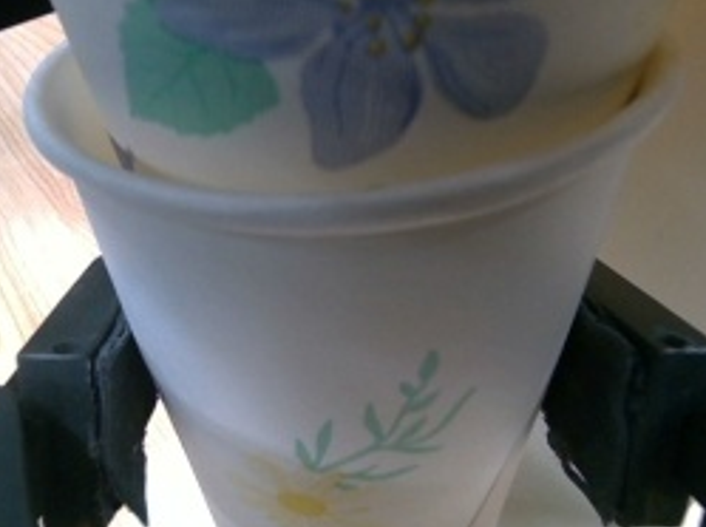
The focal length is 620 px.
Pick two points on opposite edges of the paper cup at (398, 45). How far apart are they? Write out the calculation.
True size ≈ 4.6 cm
Edges: (72, 45), (650, 45)
Apparent size = 650 - 72 = 578 px
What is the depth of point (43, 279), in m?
0.239
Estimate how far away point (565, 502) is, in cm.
14.8
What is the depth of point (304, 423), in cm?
6.3
